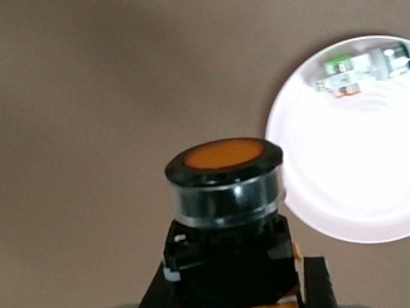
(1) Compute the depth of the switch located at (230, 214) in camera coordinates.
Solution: 13.4 cm.
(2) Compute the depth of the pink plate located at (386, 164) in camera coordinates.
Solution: 42.4 cm.
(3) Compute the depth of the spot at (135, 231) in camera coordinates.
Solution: 47.4 cm.
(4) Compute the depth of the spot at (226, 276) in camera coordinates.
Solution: 14.0 cm.
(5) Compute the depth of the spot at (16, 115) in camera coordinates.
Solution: 45.6 cm.
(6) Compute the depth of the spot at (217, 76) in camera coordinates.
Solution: 42.3 cm.
